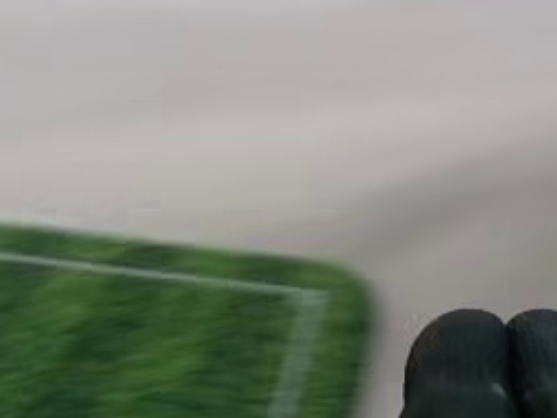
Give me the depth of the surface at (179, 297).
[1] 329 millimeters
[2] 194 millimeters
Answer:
2
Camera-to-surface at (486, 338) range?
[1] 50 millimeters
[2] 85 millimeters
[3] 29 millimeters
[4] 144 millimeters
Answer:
2
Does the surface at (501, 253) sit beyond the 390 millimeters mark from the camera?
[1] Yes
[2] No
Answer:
2
